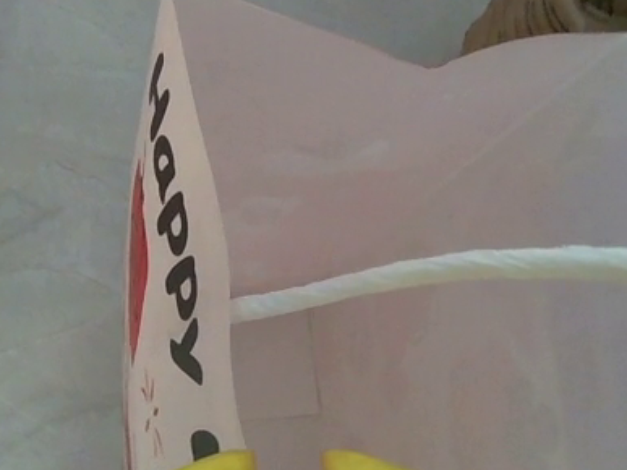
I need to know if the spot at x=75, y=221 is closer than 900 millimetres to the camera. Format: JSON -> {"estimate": true}
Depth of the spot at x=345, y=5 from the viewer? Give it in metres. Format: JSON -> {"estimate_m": 0.473}
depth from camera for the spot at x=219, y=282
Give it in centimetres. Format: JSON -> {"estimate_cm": 11.5}
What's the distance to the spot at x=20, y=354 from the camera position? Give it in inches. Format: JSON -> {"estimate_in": 13.0}
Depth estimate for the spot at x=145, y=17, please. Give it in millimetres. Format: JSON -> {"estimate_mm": 421}
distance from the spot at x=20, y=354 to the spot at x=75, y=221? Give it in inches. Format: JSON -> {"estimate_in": 3.2}
